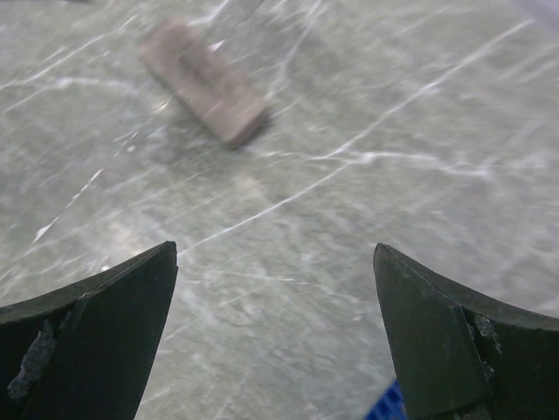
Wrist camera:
(1) Determine the length of the case.
Solution: 7 inches.
(2) Would a 2 inches slot accommodate the case widthwise?
Solution: No.
